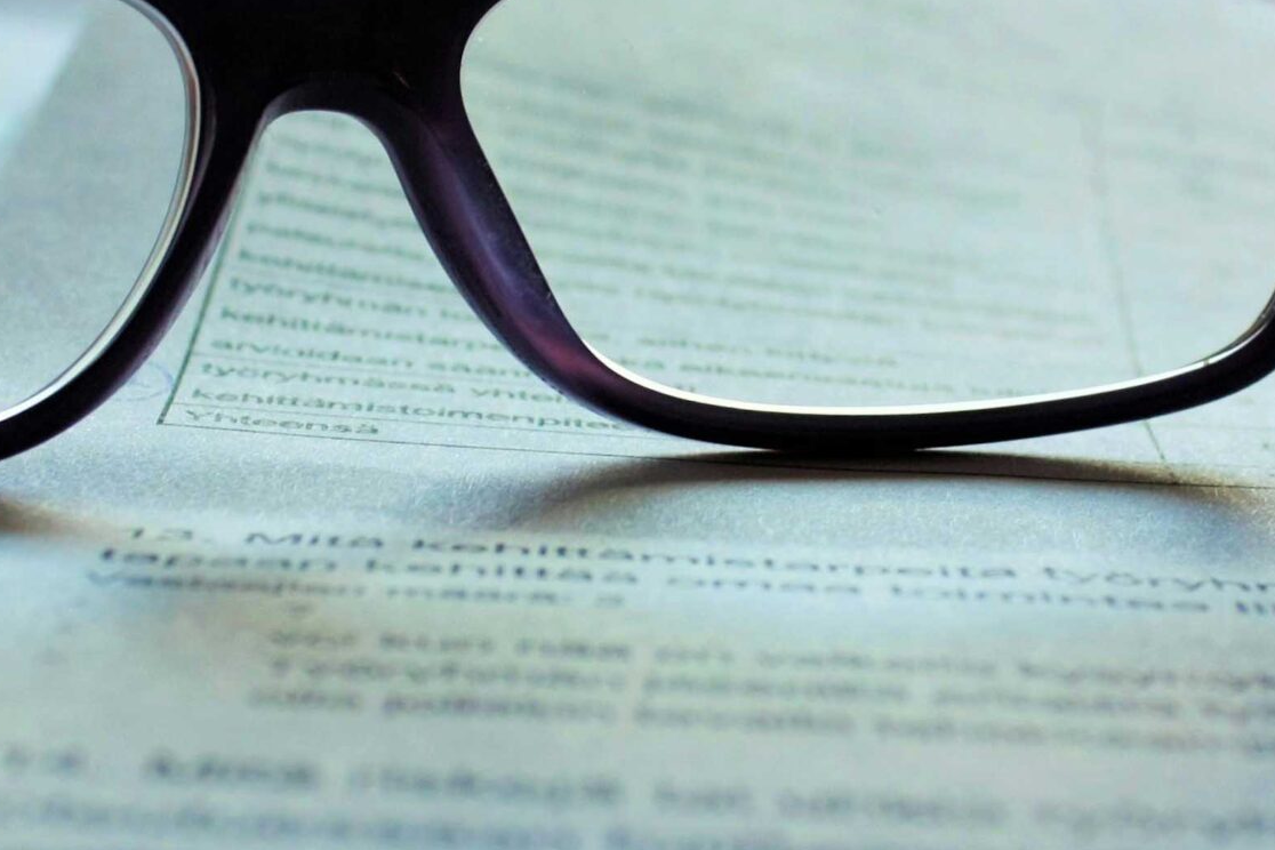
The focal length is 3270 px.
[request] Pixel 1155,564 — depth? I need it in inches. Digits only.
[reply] 6.8
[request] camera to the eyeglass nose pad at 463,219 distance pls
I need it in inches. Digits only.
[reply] 7.4
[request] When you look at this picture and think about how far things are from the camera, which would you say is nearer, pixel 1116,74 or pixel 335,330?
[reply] pixel 335,330
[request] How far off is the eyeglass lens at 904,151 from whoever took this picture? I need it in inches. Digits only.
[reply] 8.5
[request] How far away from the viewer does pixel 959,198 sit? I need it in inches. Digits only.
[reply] 8.3
